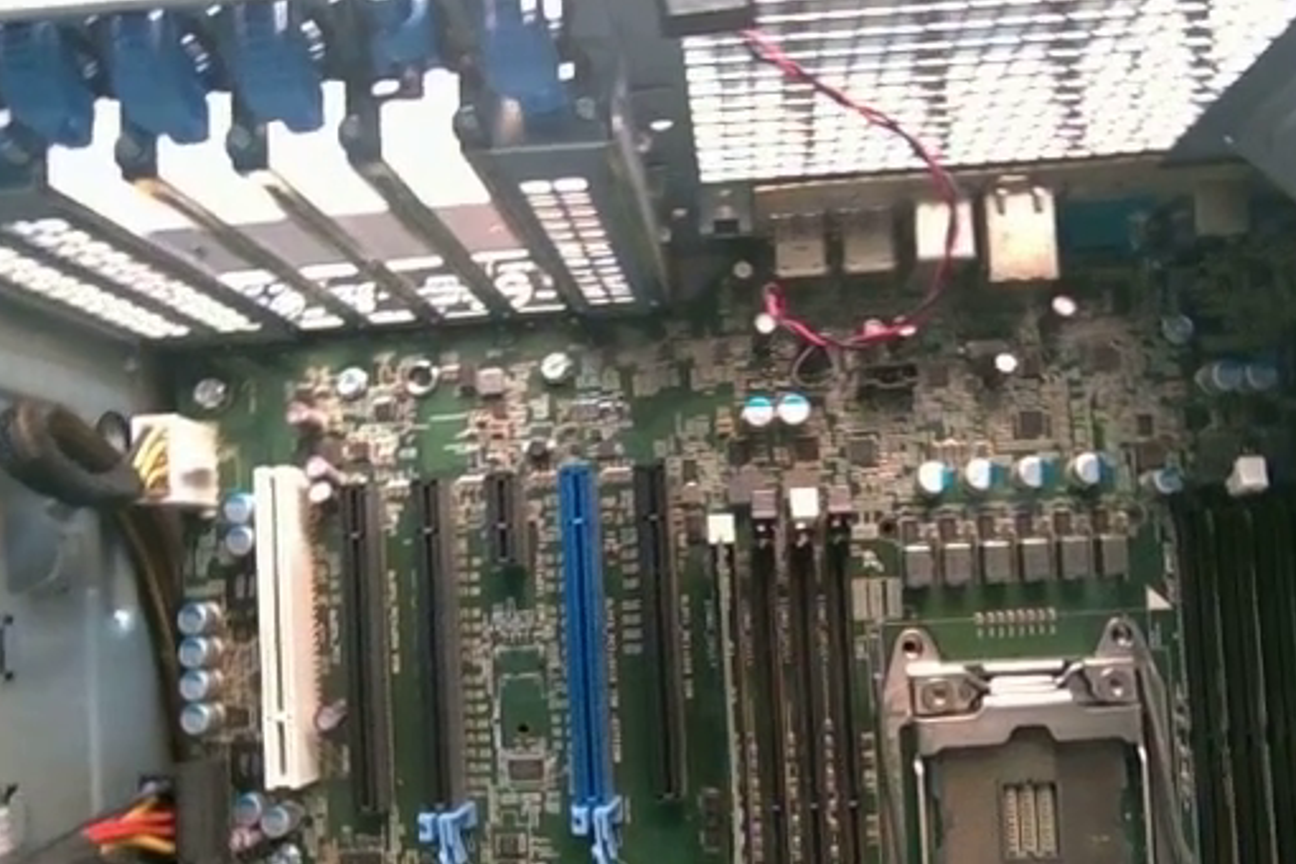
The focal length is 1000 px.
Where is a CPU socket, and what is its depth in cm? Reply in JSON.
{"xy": [1027, 806], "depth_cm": 26.7}
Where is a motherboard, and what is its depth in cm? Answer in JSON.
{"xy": [598, 628], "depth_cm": 26.9}
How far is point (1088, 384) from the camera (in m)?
0.274
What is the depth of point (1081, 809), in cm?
26.6
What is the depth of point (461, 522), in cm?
28.1
